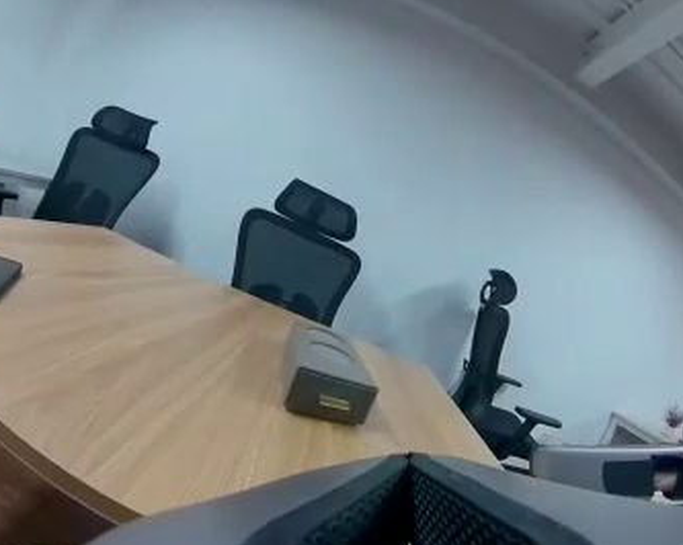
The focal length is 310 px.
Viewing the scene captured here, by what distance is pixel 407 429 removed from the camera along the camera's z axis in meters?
0.46

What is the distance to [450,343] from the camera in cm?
173.6

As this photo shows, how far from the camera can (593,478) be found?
0.361ft

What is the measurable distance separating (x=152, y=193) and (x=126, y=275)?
1.38 m

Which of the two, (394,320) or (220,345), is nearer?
(220,345)

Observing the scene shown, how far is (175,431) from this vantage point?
26.9 centimetres

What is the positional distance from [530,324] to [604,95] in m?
1.68

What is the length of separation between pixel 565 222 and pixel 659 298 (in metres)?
1.11

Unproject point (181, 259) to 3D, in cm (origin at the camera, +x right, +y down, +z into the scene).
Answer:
(-93.3, -8.9, 177.3)

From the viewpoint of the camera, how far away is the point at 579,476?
117 millimetres

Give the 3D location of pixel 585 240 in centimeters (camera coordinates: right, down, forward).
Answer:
(158.2, -25.1, 165.4)

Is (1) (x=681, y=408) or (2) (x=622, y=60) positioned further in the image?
(1) (x=681, y=408)

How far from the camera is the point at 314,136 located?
1.72 m

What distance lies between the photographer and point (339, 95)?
67.03 inches

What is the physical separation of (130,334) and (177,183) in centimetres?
161.7

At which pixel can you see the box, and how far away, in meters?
(331,375), 0.396 meters

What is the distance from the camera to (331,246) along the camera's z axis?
1343mm
